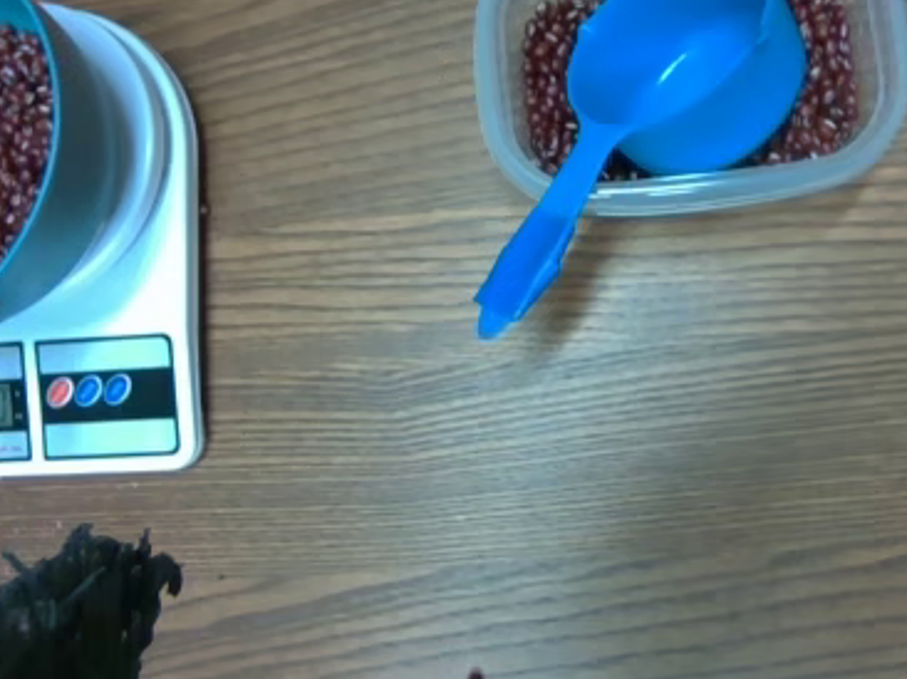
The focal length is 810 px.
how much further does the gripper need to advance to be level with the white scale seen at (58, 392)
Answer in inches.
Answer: 9.6
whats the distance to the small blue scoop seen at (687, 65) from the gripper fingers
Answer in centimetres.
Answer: 29.1
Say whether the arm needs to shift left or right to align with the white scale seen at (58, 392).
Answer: left
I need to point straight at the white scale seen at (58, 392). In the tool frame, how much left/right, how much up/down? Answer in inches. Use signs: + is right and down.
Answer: (-9.0, 5.0)
